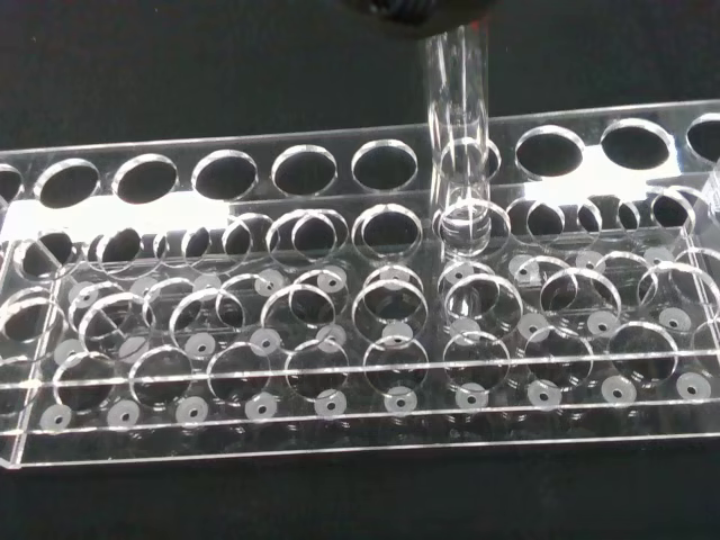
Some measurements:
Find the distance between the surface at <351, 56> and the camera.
328 mm
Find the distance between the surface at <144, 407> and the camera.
241 mm
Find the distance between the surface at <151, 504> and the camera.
228 mm
